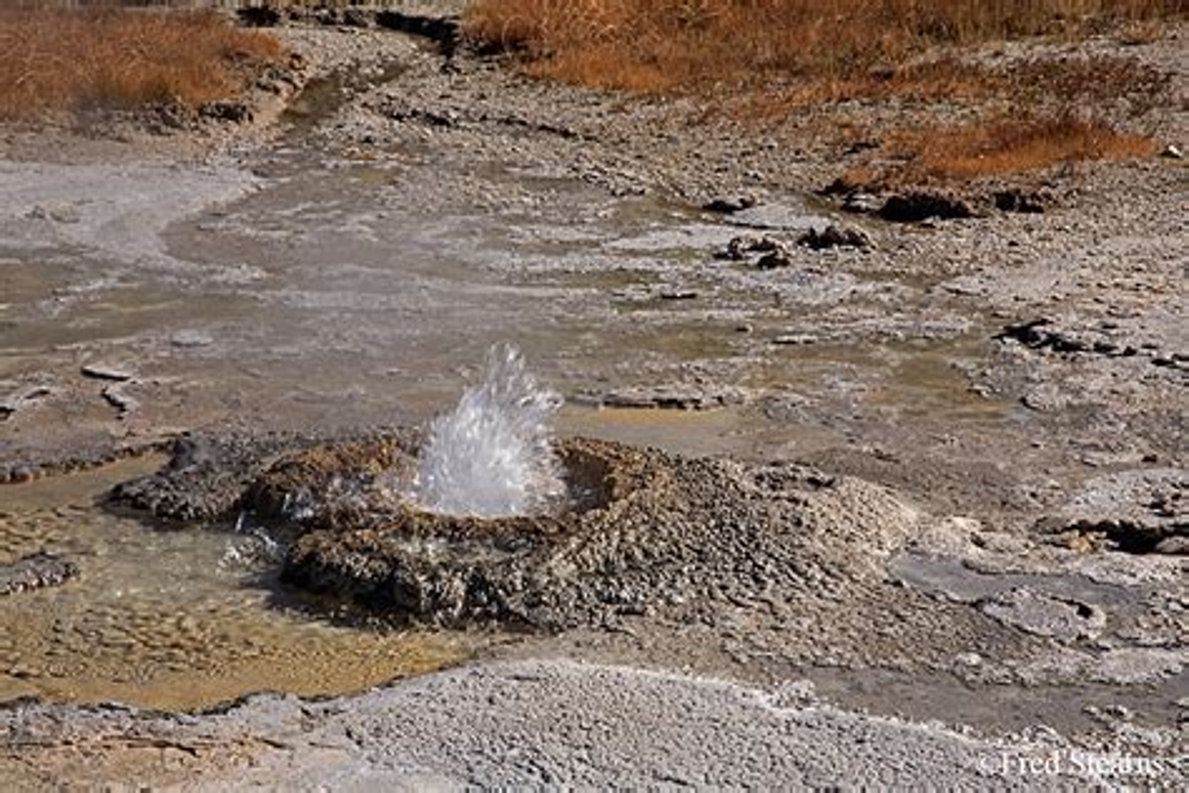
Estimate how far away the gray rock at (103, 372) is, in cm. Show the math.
Opposite edges: (80, 368), (133, 378)
Physical size ~ 23.4 cm
Size in the image = sqrt((133 - 80)**2 + (378 - 368)**2) = 54 px
Focal length ~ 1720 px
Distance = focal length * physical size / size in the image = 1720 * 23.4 / 54 = 745.3 cm
